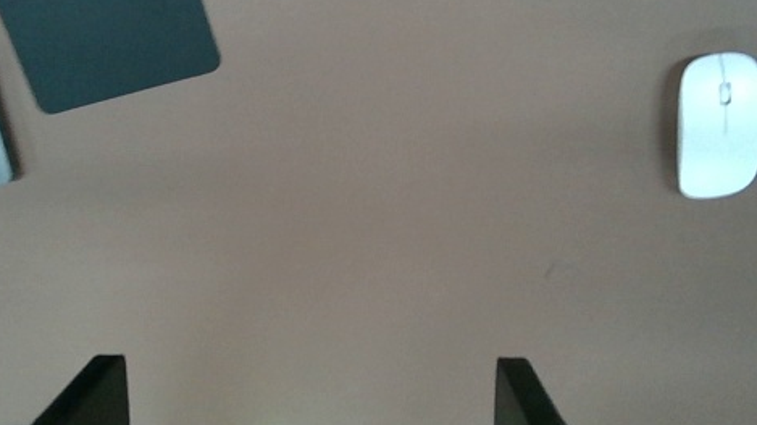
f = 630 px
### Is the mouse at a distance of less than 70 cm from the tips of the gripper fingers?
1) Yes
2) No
1

